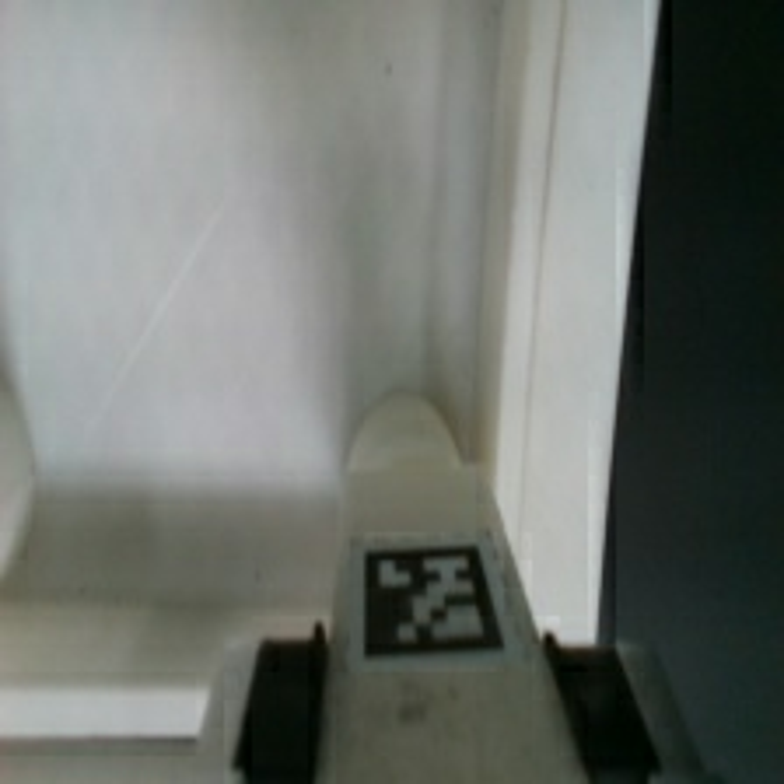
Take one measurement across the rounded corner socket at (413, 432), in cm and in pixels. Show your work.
True span ≈ 2.6 cm
Edges: (354, 434), (448, 431)
Span in the image = √((448 − 354)² + (434 − 431)²) = 94 px
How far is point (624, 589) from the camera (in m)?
0.17
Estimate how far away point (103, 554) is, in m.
0.15
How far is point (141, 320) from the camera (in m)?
0.14
